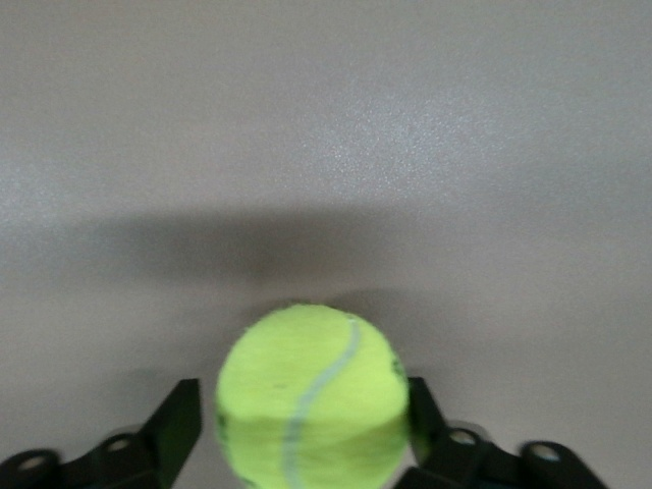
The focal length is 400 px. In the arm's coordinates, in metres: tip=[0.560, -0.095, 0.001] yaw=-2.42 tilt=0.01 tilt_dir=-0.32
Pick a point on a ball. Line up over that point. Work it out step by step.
Ball: pixel (311, 392)
Spot straight below the gripper: (302, 389)
Error right in the image ~ 0.006 m
Error up in the image ~ 0.023 m
Image right, in the arm's axes = (cos(yaw), sin(yaw)) = (cos(-2.42), sin(-2.42)) = (-0.751, -0.661)
Image up, in the arm's axes = (-sin(yaw), cos(yaw)) = (0.661, -0.751)
Move = error right * image right + error up * image up = 0.006 * (-0.751, -0.661) + 0.023 * (0.661, -0.751) = (0.011, -0.021) m
Target = tip + move = (0.560, -0.095) + (0.011, -0.021) = (0.571, -0.116) m
Distance to move = sqrt(0.011**2 + (-0.021)**2) = 0.024 m
Already lined up (within 0.02 m)? 0.024 >= 0.02, so no
